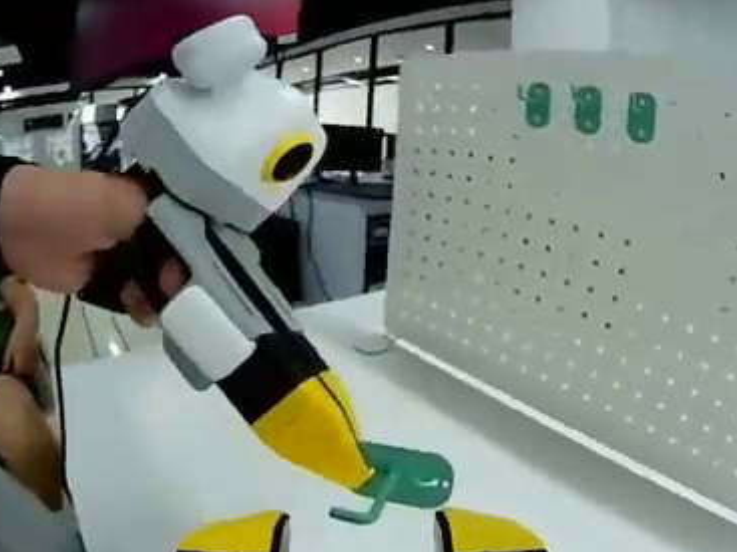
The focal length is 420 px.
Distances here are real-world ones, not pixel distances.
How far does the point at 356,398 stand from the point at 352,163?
268.2 cm

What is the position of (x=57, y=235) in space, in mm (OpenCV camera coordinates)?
(-136, -21, 150)

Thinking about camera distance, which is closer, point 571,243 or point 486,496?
point 486,496

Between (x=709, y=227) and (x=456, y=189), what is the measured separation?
268 mm

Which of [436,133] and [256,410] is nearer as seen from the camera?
[256,410]

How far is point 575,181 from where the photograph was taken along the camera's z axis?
34.8 cm

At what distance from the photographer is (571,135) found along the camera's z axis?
342 millimetres

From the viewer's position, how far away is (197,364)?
0.14 meters

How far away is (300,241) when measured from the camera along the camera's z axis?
2642mm

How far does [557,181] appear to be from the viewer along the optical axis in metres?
0.36

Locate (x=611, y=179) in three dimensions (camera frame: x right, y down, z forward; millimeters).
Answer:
(210, -88, 321)

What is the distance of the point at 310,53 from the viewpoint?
5.03 meters

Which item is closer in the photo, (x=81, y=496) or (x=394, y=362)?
(x=81, y=496)

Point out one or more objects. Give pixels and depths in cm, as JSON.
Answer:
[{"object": "green hook", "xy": [392, 480], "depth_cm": 14.6}]

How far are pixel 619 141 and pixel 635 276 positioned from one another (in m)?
0.12

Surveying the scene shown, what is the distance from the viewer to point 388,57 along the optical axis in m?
4.23

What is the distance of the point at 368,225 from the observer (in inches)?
89.38

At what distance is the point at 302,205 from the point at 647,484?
2474 mm
